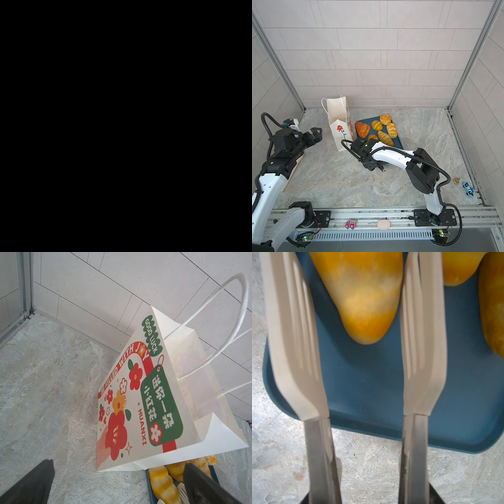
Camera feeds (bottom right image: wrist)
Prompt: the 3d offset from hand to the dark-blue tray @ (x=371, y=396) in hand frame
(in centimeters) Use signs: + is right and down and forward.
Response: (0.4, -1.8, 6.4)

